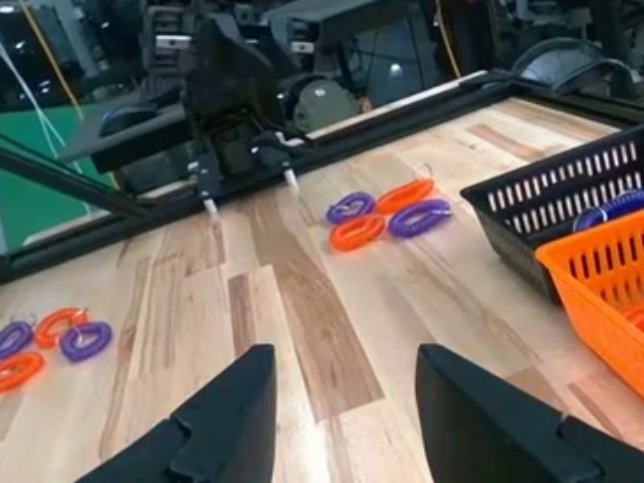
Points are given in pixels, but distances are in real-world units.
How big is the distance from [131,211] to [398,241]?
39.5cm

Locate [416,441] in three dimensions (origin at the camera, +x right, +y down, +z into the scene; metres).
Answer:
(0.049, 0.104, 0.297)

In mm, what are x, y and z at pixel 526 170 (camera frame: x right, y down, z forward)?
(147, -50, 422)

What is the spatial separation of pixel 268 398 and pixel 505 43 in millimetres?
3474

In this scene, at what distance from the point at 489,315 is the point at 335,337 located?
10.4cm

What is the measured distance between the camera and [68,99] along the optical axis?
357.3 centimetres

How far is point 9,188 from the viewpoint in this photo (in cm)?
265.6

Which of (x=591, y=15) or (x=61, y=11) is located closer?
(x=591, y=15)

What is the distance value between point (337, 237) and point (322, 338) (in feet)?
0.467

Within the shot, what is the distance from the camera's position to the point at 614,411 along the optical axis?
277 millimetres

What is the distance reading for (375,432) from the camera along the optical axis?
12.18 inches

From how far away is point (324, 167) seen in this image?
74.3 centimetres

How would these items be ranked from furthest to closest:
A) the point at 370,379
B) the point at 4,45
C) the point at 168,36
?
the point at 4,45 > the point at 168,36 > the point at 370,379

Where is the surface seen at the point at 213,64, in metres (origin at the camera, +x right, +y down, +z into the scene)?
(-0.099, -0.160, 0.525)

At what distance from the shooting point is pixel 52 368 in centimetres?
48.3

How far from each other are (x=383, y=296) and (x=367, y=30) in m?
0.882

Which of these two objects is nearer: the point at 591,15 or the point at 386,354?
the point at 386,354

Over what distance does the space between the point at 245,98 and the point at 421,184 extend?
0.258m

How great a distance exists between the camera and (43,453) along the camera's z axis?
380 millimetres

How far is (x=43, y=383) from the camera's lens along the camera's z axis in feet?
1.525

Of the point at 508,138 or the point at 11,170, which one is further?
the point at 11,170

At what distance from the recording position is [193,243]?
0.644 metres

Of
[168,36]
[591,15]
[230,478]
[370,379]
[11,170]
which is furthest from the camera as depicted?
[591,15]
